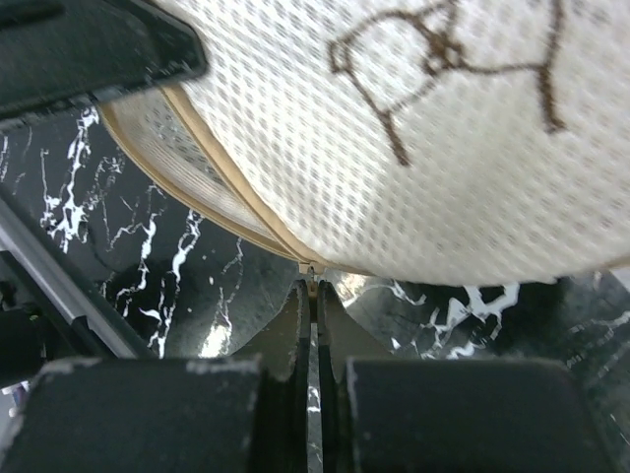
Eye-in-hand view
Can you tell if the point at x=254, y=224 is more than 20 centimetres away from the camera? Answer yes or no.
no
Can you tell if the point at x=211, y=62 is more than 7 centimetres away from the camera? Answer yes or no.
yes
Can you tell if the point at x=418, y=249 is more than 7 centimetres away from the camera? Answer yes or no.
yes
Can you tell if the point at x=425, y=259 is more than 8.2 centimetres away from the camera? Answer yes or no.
yes
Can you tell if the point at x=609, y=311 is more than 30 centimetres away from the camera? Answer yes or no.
no
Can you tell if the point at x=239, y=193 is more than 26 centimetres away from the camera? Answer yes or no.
no
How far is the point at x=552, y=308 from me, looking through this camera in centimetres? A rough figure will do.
15 centimetres
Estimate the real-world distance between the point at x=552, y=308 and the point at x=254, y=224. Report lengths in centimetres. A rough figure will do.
12 centimetres
